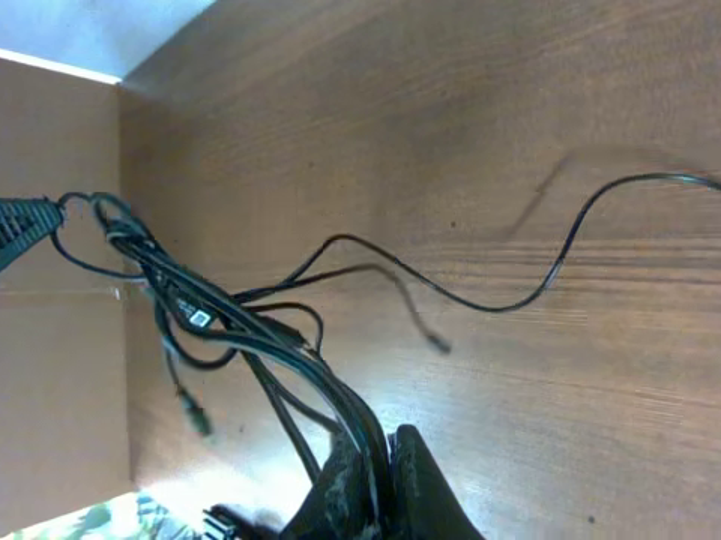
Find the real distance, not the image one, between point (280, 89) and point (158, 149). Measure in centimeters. 36.9
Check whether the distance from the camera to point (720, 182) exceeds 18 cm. yes
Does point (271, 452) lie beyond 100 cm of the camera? no
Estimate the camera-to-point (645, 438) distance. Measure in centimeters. 30.8
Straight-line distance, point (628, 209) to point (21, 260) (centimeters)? 97.3
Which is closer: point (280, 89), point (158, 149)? point (280, 89)
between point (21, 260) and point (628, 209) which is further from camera point (21, 260)
